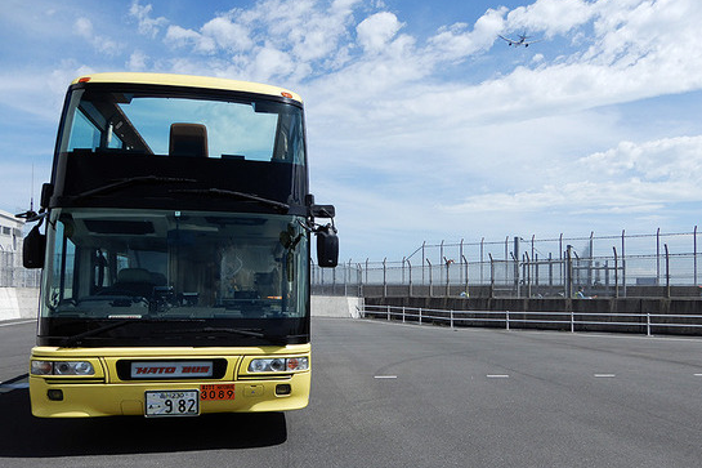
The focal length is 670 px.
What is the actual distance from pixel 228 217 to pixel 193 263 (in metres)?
0.53

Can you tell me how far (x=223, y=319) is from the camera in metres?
6.05

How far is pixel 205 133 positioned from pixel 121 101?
85 centimetres

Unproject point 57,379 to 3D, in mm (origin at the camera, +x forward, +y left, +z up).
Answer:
(5722, 2466, -1224)

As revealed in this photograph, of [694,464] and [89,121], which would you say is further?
[89,121]

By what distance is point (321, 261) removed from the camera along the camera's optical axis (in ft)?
21.5

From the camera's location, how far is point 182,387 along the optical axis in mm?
5835

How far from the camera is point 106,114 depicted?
6.58 m

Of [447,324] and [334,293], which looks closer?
[447,324]

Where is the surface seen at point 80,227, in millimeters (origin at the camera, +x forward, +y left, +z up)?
(6191, 2450, 57)

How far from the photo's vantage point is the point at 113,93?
6565 millimetres

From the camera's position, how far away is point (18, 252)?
35.0 metres

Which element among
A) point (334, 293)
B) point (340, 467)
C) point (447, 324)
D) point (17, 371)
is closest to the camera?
point (340, 467)

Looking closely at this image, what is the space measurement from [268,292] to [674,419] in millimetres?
4677

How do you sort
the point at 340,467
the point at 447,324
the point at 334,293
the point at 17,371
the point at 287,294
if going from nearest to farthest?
the point at 340,467 < the point at 287,294 < the point at 17,371 < the point at 447,324 < the point at 334,293

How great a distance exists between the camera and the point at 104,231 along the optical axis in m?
6.29

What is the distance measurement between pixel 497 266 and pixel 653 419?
2155 centimetres

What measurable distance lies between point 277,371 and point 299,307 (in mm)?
633

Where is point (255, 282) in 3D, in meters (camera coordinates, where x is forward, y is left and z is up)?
(6.32, 0.89, -0.46)

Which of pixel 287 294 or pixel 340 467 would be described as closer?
pixel 340 467

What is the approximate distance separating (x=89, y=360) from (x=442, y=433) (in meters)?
3.33

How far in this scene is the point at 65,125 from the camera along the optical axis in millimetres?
6275

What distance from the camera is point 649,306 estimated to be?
2290cm
